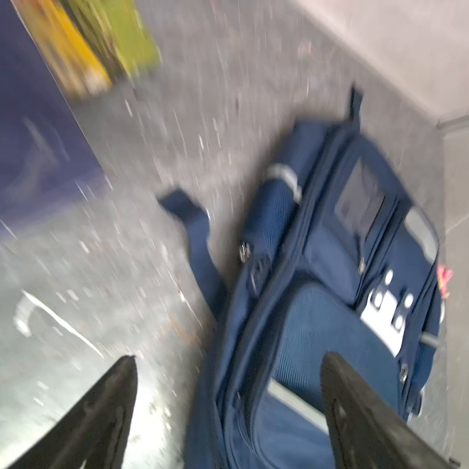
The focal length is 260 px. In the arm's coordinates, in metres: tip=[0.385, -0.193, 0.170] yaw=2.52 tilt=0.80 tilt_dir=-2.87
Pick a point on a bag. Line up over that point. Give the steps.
Bag: at (323, 284)
Going straight down, the gripper lands at: (127, 310)
Error right in the image ≈ 0.186 m
Error up in the image ≈ 0.015 m
Image right, in the arm's axes = (cos(yaw), sin(yaw)) = (cos(2.52), sin(2.52)) = (-0.813, 0.582)
Image up, in the arm's axes = (-sin(yaw), cos(yaw)) = (-0.582, -0.813)
Move = error right × image right + error up × image up = 0.186 × (-0.813, 0.582) + 0.015 × (-0.582, -0.813) = (-0.160, 0.096) m
Target = tip + move = (0.385, -0.193) + (-0.160, 0.096) = (0.225, -0.097) m
Length of the move = √((-0.160)² + 0.096²) = 0.187 m
Lined up before moving (within 0.02 m)? 0.187 ≥ 0.02, so no
